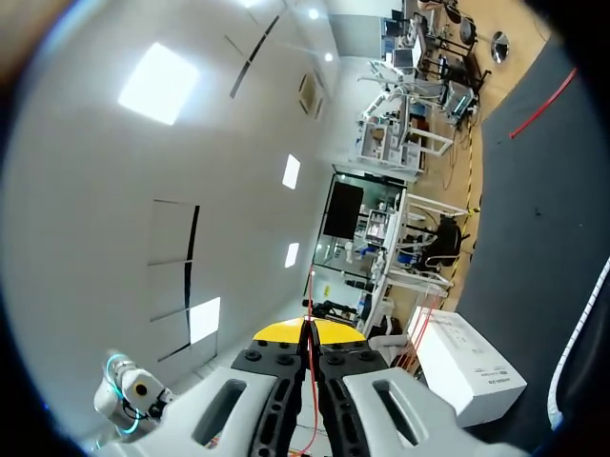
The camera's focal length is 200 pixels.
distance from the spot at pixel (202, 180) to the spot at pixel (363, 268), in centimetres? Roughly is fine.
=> about 506 cm
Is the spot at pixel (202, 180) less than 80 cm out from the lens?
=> no
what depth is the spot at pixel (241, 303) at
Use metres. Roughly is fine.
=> about 3.18 m
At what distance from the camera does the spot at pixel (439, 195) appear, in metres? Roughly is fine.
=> about 2.53 m
